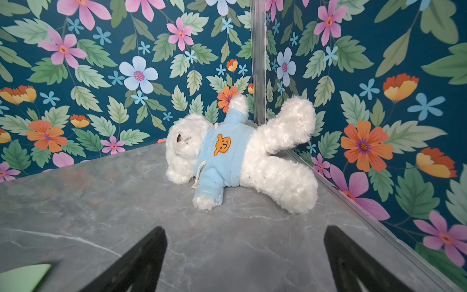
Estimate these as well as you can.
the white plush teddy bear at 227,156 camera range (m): 0.294
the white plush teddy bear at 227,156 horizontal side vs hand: left
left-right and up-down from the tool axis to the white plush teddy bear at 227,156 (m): left 0.026 / down 0.065
